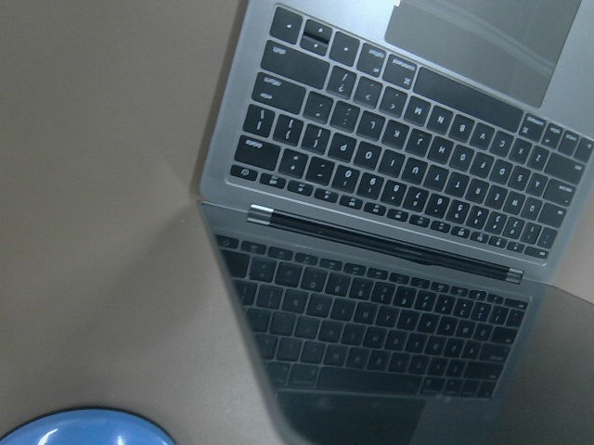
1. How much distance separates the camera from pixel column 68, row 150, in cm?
About 24.4 cm.
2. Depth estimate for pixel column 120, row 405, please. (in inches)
About 11.7 in.
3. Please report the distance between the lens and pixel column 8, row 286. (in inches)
About 10.1 in.
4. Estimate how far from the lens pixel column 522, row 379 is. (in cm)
About 17.2 cm.
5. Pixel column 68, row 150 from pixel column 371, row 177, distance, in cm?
About 18.8 cm.
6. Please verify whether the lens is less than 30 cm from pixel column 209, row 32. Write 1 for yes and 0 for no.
1
